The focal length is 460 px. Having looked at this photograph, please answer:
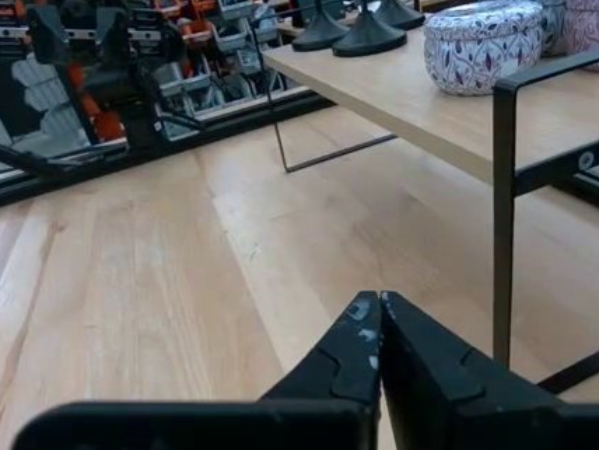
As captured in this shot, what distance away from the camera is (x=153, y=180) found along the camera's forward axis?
54.7 centimetres

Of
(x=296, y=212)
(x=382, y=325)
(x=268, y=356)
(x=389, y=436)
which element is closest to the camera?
(x=382, y=325)

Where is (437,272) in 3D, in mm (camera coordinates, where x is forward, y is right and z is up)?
(314, 98, -34)

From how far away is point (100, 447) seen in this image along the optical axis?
36 millimetres

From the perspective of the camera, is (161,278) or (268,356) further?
(161,278)

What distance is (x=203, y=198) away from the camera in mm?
483

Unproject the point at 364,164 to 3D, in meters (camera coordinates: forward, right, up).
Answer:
(0.475, 0.069, 0.063)

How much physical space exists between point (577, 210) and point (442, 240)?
0.109 m

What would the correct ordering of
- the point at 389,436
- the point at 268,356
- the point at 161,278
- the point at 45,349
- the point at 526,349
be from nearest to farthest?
1. the point at 389,436
2. the point at 526,349
3. the point at 268,356
4. the point at 45,349
5. the point at 161,278

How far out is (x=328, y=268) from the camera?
1.129 feet

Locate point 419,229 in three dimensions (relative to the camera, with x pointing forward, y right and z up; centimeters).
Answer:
(36.1, 9.7, -0.3)

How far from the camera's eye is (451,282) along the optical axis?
0.303 meters

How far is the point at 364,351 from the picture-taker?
0.072 meters

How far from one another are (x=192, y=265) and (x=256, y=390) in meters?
0.149

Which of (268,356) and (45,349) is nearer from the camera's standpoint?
(268,356)

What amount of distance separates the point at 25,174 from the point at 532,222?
623 mm

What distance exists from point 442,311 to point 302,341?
0.091 meters

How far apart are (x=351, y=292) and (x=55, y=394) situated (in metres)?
0.202

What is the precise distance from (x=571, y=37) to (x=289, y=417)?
10.63 inches

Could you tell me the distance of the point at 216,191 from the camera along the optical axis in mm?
489

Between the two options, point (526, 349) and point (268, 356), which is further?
point (268, 356)

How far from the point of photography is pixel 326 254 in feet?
1.175

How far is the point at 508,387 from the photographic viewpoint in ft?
0.193
